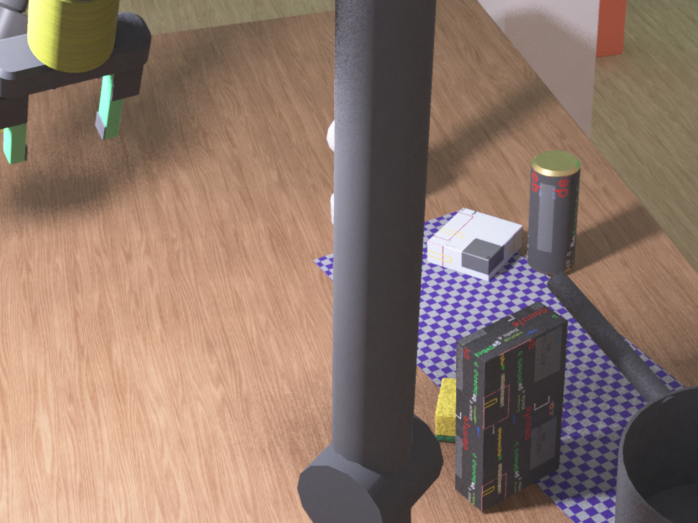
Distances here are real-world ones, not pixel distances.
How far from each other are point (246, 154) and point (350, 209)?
0.925 meters

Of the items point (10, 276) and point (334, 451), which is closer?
point (334, 451)

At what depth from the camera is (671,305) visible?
150.5cm

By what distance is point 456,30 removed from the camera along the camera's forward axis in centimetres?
210.3

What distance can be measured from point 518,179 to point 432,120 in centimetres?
18.9

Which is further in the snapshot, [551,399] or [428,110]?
[551,399]

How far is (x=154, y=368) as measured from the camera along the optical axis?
1.447m

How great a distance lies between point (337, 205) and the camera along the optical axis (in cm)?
91.6

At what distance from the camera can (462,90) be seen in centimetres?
194.1

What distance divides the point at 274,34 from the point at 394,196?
1.270 meters

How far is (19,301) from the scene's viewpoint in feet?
5.105

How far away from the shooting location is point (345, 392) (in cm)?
99.9

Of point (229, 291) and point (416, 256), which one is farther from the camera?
point (229, 291)

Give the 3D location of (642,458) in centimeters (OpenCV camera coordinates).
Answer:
(25.6, 17.2, 121.6)

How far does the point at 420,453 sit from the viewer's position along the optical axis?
1.064 metres

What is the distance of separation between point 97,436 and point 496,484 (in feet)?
1.297

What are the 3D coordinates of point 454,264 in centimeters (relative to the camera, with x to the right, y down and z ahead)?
(11.8, 0.3, 156.5)
